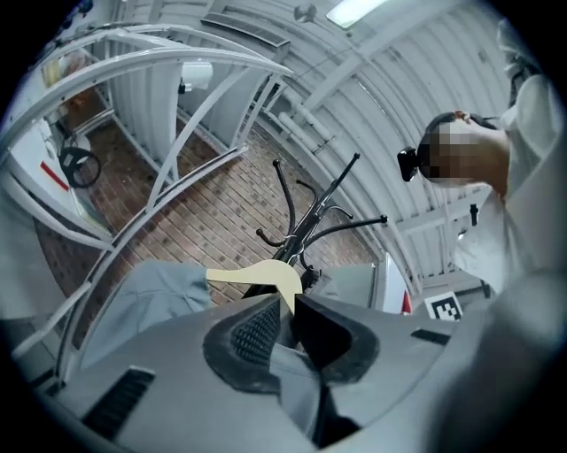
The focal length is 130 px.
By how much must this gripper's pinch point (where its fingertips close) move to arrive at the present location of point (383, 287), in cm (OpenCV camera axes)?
(29.9, 13.3, 23.1)

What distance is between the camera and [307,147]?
3.789 feet

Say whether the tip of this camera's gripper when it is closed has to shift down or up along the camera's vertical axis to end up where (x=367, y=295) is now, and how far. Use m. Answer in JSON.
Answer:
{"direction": "down", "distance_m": 0.172}

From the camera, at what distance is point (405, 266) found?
174.1 cm

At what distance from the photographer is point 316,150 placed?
1.147 metres

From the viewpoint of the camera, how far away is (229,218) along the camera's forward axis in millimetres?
771

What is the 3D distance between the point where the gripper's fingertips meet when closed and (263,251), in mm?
740

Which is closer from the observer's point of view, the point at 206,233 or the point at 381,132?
the point at 206,233

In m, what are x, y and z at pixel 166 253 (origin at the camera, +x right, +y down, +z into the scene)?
(-0.584, 0.129, 0.526)

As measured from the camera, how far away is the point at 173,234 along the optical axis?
570 mm

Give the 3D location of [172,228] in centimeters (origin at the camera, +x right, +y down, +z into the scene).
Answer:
(-58.1, 0.7, 57.3)

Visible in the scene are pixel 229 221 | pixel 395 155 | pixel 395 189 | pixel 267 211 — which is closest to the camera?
pixel 229 221

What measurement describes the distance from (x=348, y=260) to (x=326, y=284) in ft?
3.873

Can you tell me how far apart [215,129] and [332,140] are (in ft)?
3.131

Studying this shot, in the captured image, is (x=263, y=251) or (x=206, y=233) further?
(x=263, y=251)

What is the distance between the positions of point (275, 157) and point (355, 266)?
113.2cm

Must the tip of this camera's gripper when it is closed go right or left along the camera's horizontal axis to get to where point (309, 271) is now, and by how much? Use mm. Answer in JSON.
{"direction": "right", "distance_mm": 64}

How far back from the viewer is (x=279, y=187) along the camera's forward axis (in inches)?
42.60

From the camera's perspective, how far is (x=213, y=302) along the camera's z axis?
58.5cm

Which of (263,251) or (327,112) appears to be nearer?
(263,251)

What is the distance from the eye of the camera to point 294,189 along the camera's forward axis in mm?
1175

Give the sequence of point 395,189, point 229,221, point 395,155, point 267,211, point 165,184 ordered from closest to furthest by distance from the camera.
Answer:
point 165,184
point 229,221
point 267,211
point 395,155
point 395,189

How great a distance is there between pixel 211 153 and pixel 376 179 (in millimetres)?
1737

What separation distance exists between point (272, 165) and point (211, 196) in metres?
0.621

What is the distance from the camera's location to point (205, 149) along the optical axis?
2.632 ft

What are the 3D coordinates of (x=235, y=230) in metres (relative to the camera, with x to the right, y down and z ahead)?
(-0.294, 0.018, 0.768)

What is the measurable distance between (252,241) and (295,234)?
51.9 centimetres
